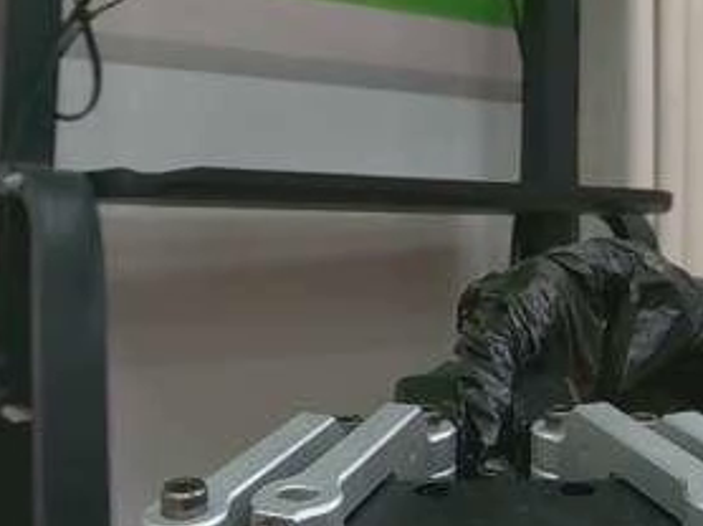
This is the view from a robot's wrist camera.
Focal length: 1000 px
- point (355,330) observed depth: 102 centimeters
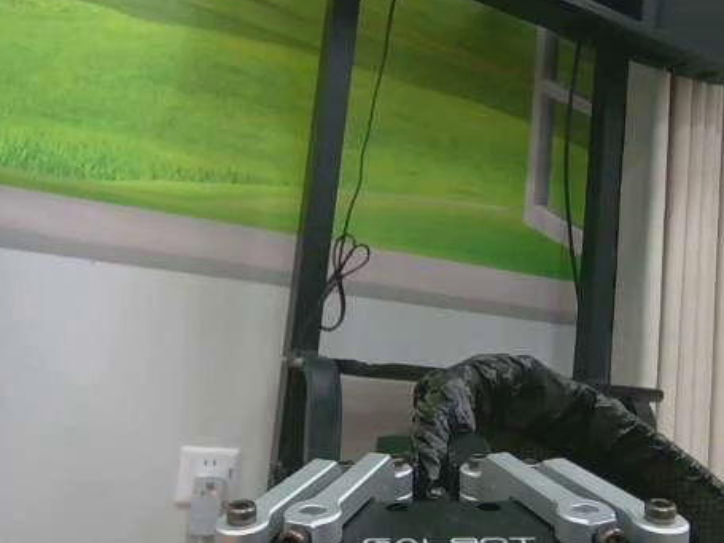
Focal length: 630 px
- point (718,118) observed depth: 117 centimeters
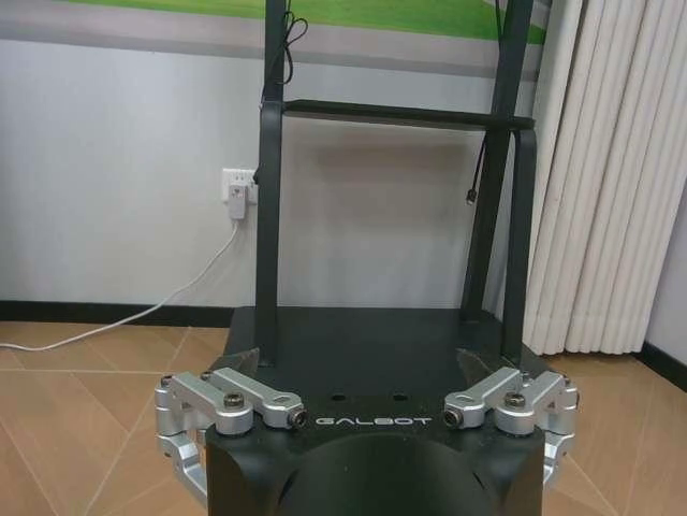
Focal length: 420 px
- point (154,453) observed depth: 69 centimeters
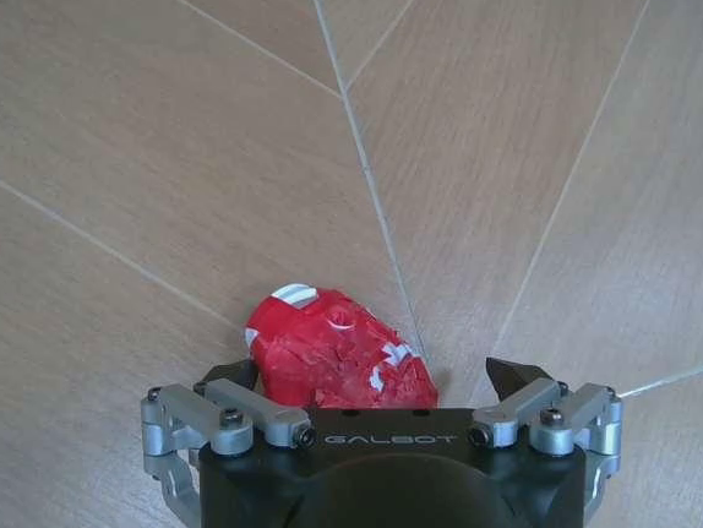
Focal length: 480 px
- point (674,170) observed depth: 31 centimeters
